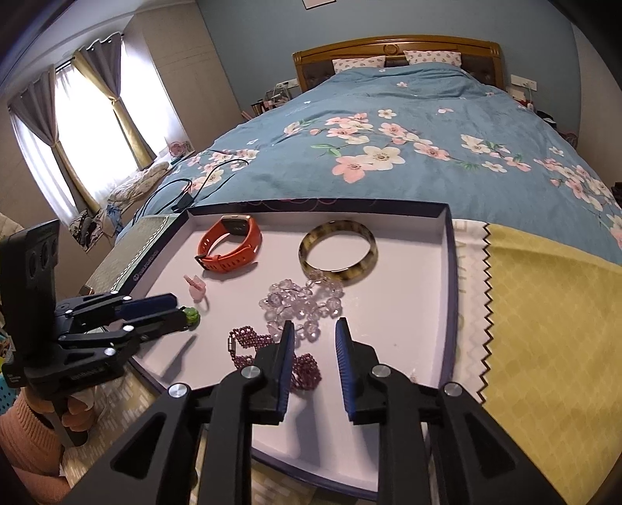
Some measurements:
- Please verify whether the lens is less than 30 centimeters from the spot at pixel (299,357).
= Yes
- I want to know how far the spot at pixel (357,190) is from the camera. [cm] Just the number.
= 36.7
- camera to the spot at pixel (305,200) distance pls
[cm] Just the number.
= 20.5
- Is the spot at pixel (267,366) more than 3.8 centimeters from where the picture was taken?
= Yes
- Give me the direct distance from the spot at pixel (286,104) to the spot at pixel (414,427). [cm] Just the number.
= 163.3
- What depth would a depth sensor at the camera report for the spot at pixel (286,104), in cm? Just the number.
= 125.1
- Given the spot at pixel (177,91) and the spot at pixel (414,427), return the one farther from the camera.
= spot at pixel (177,91)
- How far does the spot at pixel (305,200) sit from the spot at pixel (357,190), in cm? Just the number.
= 19.2
